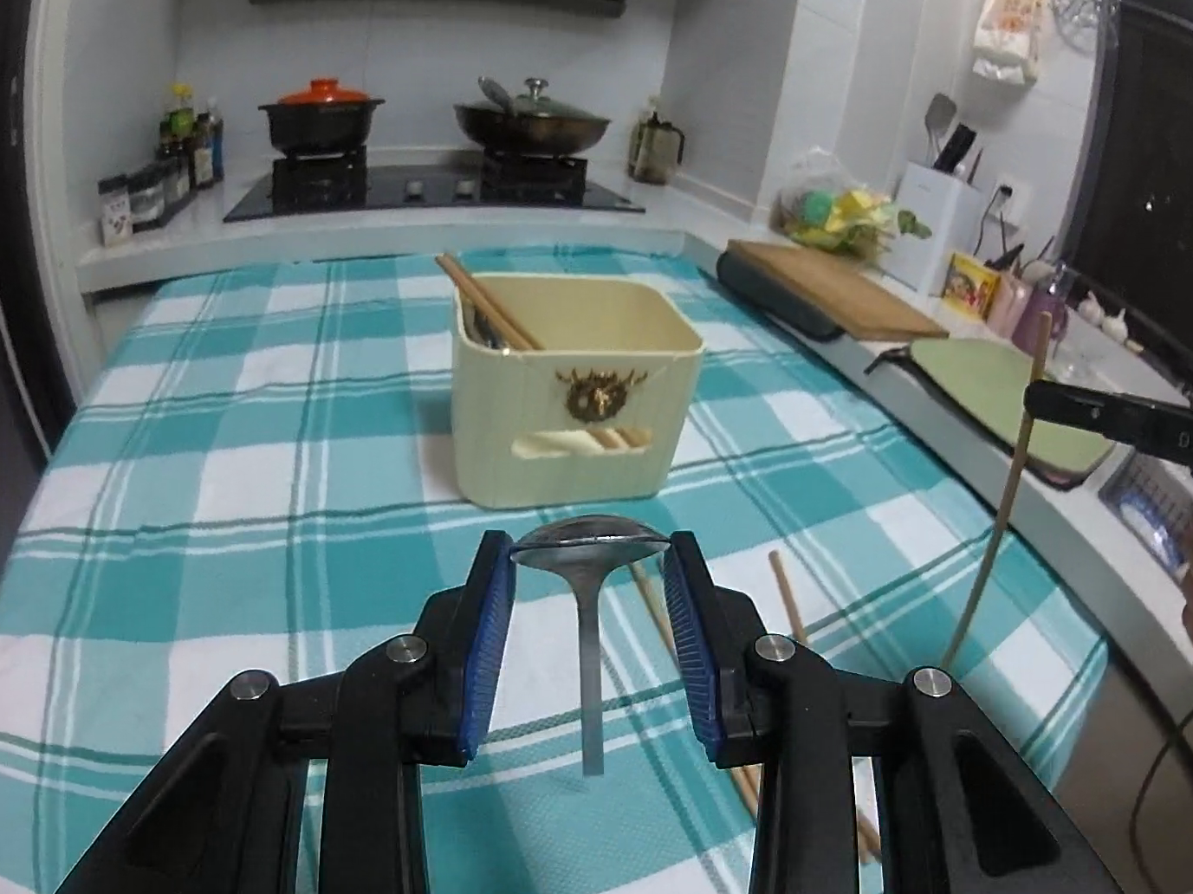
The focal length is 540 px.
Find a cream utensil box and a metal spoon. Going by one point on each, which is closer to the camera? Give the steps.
Cream utensil box: pixel (616, 359), depth ≈ 31.6 cm
Metal spoon: pixel (582, 550), depth ≈ 12.3 cm
Compare the depths: 12.3 < 31.6
Closer: metal spoon
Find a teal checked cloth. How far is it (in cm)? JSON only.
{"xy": [250, 495], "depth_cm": 32.6}
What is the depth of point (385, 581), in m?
0.296
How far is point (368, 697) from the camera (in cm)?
6.7
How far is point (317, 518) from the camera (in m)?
0.325
